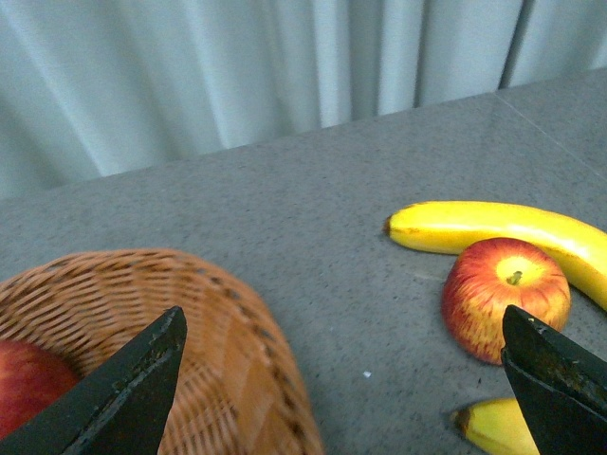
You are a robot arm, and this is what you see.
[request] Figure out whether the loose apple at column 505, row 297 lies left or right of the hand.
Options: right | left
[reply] right
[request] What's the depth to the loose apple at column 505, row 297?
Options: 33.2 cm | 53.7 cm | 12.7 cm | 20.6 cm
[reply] 20.6 cm
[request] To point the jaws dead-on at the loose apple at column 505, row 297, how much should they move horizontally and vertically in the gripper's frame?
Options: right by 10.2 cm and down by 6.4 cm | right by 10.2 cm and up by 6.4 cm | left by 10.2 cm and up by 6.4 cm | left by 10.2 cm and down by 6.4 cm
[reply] right by 10.2 cm and down by 6.4 cm
